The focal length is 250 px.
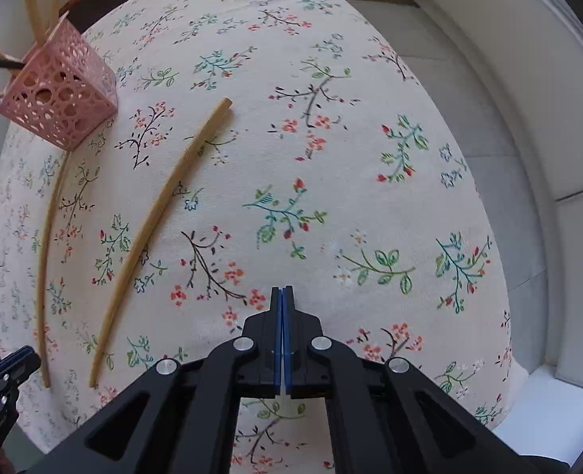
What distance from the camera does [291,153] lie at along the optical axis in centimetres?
13.7

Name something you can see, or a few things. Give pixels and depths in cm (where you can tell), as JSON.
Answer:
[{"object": "pink perforated holder", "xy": [59, 99]}, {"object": "round table", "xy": [406, 91], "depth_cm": 14.0}, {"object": "pale tiled floor", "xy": [440, 78], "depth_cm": 43.5}]

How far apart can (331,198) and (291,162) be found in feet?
0.100

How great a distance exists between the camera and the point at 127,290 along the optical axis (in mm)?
130

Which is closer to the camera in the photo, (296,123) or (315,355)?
(315,355)

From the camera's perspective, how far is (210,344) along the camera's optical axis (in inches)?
4.88

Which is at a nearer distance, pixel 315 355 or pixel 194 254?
pixel 315 355

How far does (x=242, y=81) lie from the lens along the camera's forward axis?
146mm

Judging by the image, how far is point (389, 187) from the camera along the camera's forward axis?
131 millimetres

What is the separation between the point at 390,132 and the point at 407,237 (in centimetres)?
6.7

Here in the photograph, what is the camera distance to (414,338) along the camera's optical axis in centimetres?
11.9

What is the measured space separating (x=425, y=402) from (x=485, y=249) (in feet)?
0.399

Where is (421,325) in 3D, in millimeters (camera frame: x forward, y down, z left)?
(120, 50, -75)

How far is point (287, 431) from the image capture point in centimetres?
11.5

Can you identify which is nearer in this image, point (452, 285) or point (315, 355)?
point (315, 355)

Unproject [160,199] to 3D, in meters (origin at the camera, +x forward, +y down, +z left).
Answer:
(0.134, -0.023, 0.080)

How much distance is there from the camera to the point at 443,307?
0.121 metres

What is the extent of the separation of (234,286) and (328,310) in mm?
52
